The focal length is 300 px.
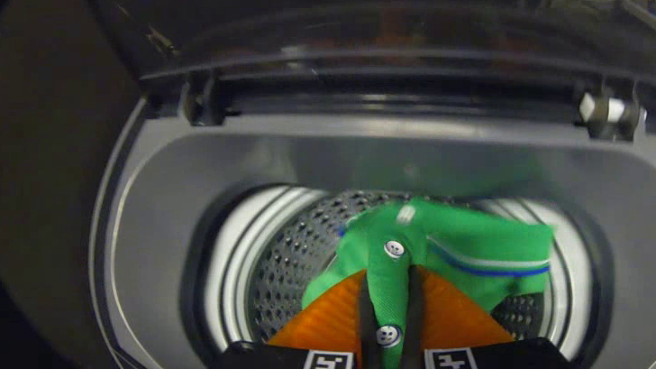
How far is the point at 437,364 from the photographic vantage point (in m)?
0.07

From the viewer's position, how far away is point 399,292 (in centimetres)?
11.7

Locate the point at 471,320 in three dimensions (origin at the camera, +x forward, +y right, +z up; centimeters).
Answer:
(8.9, 4.9, -6.0)

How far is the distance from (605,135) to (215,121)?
0.654 ft

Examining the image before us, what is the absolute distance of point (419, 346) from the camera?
3.14 inches

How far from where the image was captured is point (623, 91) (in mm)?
76

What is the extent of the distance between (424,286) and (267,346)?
0.07 m

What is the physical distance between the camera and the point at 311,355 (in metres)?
0.07

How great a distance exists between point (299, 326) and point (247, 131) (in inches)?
4.25

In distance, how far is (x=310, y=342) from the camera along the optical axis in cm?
8.9

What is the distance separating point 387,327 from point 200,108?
0.15m

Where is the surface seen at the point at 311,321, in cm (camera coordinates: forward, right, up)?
(10.2, -0.9, -6.0)

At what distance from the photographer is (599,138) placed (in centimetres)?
9.1

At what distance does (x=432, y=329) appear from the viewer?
0.293 feet
